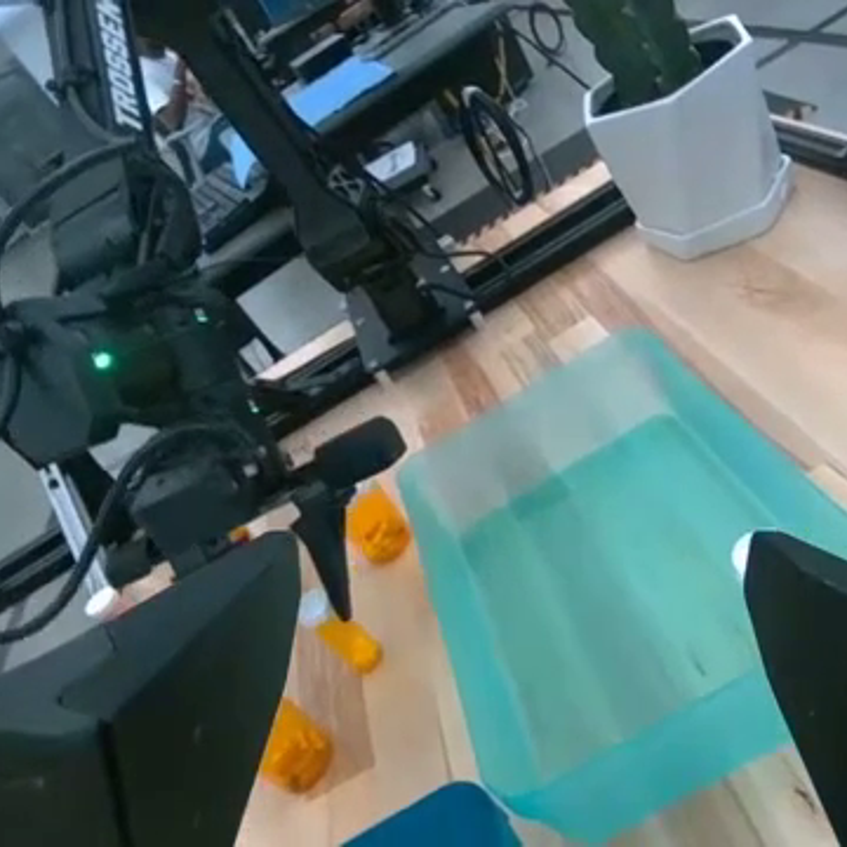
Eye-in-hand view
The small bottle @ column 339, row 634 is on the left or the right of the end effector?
left
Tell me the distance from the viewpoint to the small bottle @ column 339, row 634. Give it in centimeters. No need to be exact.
47
